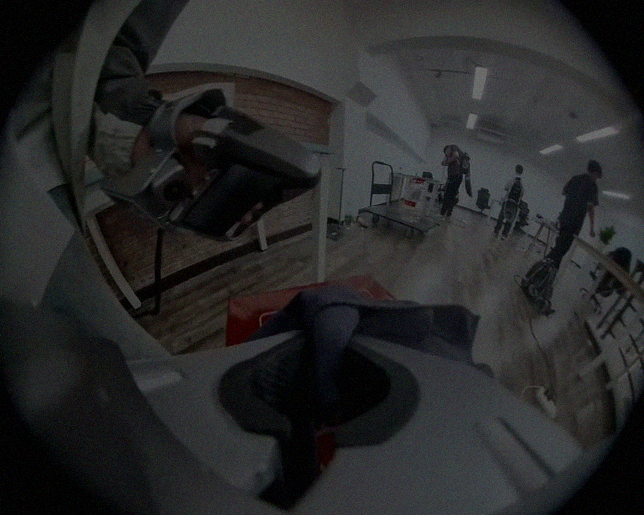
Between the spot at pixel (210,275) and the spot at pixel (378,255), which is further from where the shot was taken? The spot at pixel (378,255).
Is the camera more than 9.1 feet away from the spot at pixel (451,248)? No.
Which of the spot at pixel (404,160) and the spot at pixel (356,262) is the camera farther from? The spot at pixel (404,160).
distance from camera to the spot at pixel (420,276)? Around 3.5 feet.
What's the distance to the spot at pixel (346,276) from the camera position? Around 3.5 feet.
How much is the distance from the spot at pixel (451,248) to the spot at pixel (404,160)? Around 9.8 feet.
